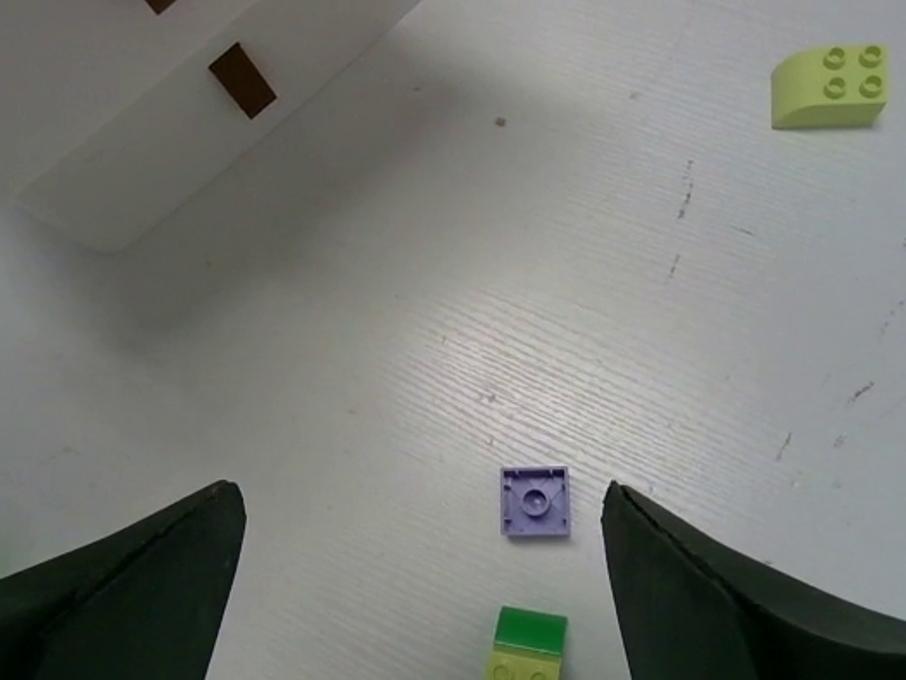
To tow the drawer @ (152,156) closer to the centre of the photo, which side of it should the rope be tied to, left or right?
Right
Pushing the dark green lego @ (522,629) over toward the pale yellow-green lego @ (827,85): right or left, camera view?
Right
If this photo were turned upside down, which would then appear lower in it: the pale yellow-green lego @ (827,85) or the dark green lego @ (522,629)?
The pale yellow-green lego
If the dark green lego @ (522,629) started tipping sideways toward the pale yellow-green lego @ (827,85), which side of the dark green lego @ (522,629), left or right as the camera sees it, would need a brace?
Right
